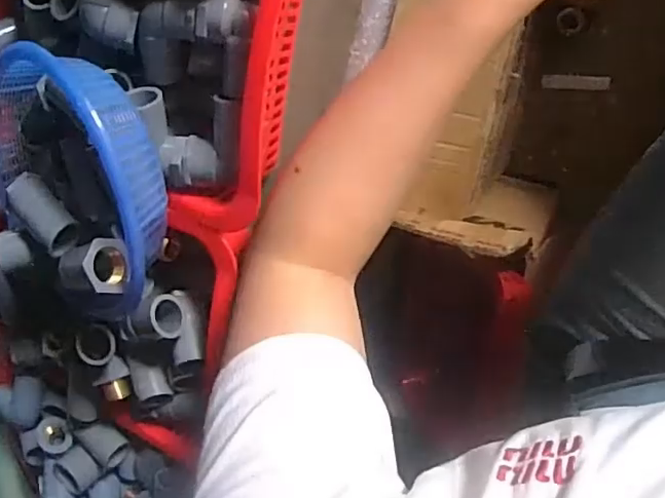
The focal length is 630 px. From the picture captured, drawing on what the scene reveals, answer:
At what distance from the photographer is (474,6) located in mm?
305

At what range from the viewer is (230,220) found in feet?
1.210

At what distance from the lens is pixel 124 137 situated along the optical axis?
320 mm

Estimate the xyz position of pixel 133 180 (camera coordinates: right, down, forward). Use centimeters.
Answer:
(-10.5, -3.2, 31.7)

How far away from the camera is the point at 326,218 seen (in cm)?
34.0

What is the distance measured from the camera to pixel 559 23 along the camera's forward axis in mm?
878

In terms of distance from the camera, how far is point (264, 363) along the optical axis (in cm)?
28.8

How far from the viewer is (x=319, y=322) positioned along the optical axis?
335mm

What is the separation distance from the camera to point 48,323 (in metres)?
0.470

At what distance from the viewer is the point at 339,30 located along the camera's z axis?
15.04 inches

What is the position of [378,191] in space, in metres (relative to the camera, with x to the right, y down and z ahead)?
(0.025, -0.031, 0.343)
